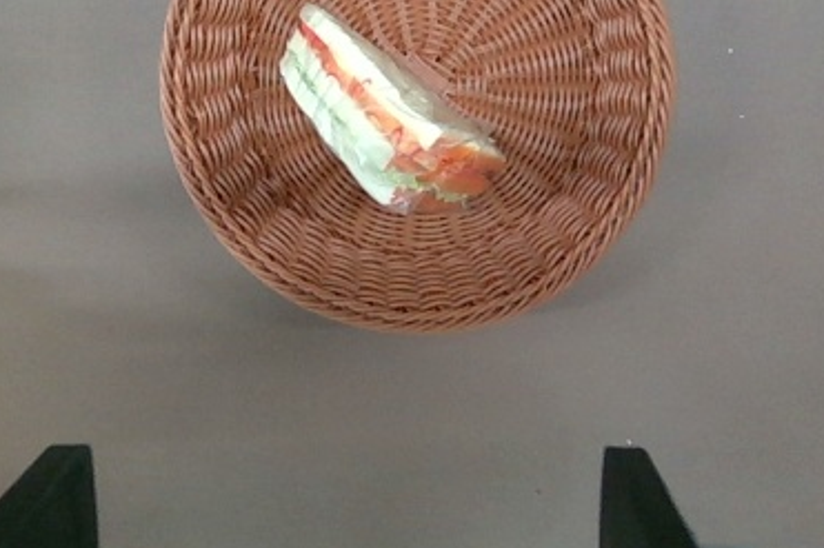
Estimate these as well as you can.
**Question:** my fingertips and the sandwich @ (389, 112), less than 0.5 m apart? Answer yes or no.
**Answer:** yes

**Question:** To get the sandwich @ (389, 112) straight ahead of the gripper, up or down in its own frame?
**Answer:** up

